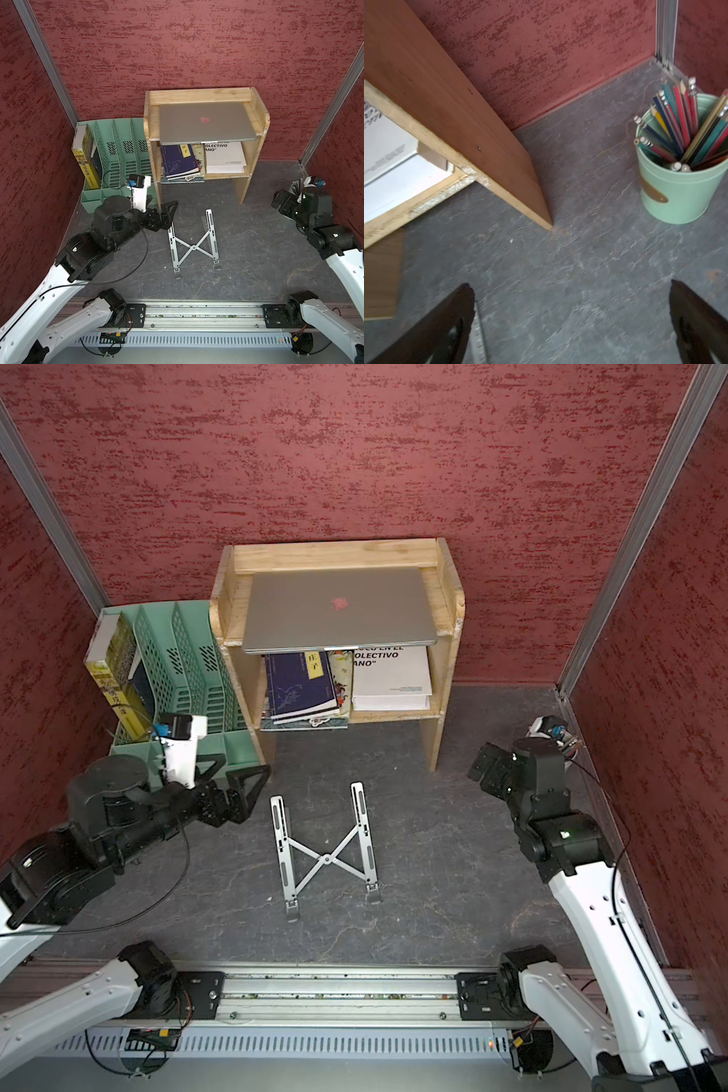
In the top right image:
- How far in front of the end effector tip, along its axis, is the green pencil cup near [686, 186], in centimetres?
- Looks like 13.2 cm.
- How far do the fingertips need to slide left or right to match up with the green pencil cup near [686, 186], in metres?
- Estimate: 0.126 m right.
